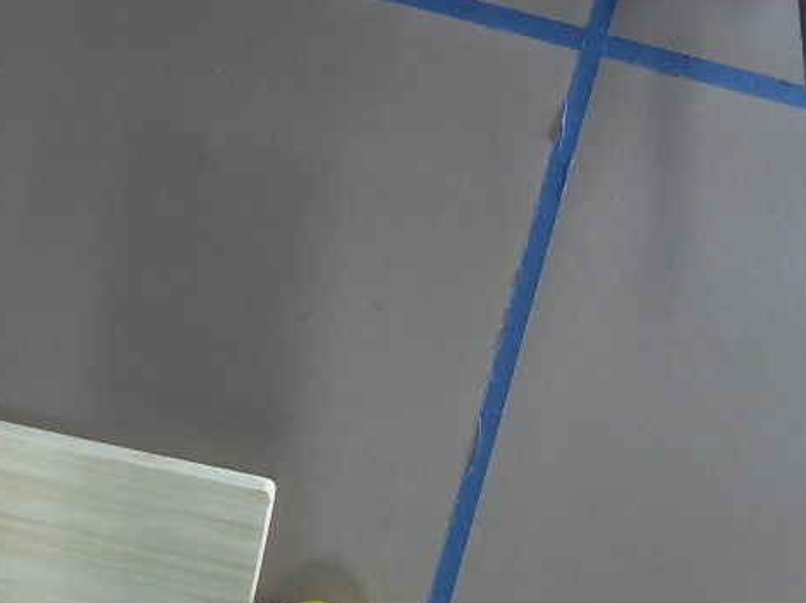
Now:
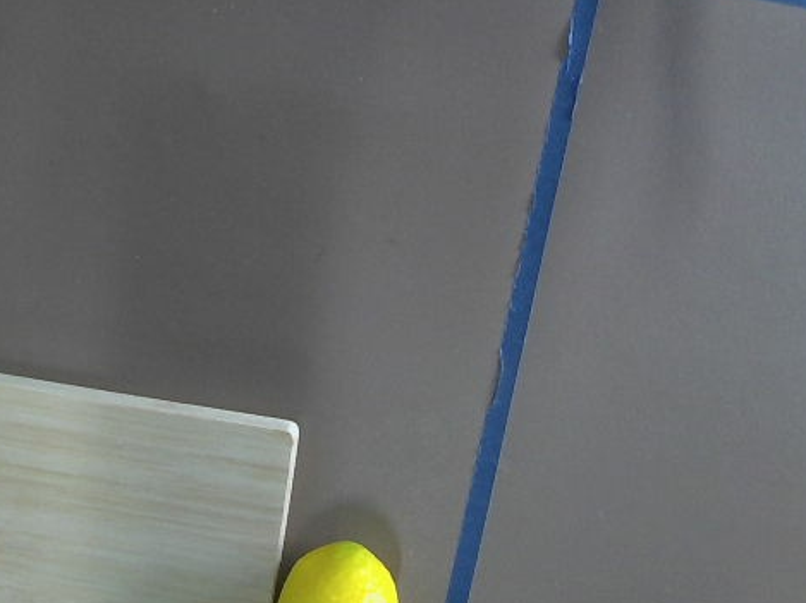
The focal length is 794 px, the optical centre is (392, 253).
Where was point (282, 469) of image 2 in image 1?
[257, 528]
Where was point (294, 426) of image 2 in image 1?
[271, 485]
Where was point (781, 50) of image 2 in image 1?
[765, 145]
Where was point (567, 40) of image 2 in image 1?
[560, 122]
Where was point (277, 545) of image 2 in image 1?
[248, 601]
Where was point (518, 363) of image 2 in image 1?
[495, 433]
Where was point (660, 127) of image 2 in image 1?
[646, 212]
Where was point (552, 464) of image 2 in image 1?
[523, 534]
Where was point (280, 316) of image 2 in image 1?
[264, 375]
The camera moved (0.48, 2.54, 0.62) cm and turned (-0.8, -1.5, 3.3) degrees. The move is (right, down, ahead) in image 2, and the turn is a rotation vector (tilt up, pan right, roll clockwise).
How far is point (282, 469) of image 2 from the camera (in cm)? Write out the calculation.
In image 1: (257, 528)
Lens distortion: small
Corrected for the turn = (257, 528) rotated by (0.8, 1.5, -3.3) degrees = (294, 521)
Shift in y = 521 - 469 = 52 px
Pixels from centre = 521 - 253 = 268 px
Depth = (focal length * move down - pixels from centre * move ahead) / shift = (794 * 2.54 - 268 * 0.62) / 52 = (2016.76 - 166.16) / 52 = 1850.6 / 52 = 35.6 cm
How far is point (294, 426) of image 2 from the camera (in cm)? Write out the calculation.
In image 1: (271, 485)
Lens distortion: small
Corrected for the turn = (271, 485) rotated by (0.8, 1.5, -3.3) degrees = (306, 478)
Shift in y = 478 - 426 = 52 px
Pixels from centre = 478 - 253 = 225 px
Depth = (focal length * move down - pixels from centre * move ahead) / shift = (794 * 2.54 - 225 * 0.62) / 52 = (2016.76 - 139.5) / 52 = 1877.26 / 52 = 36.1 cm
